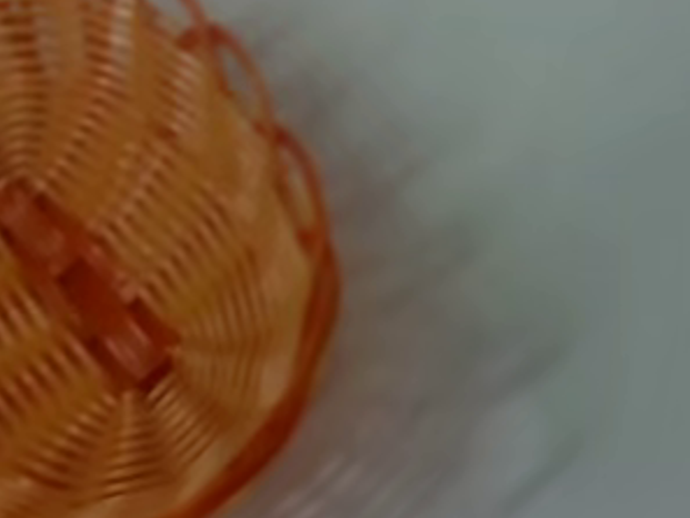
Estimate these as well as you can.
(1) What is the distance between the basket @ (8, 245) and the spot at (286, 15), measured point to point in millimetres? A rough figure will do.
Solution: 90 millimetres
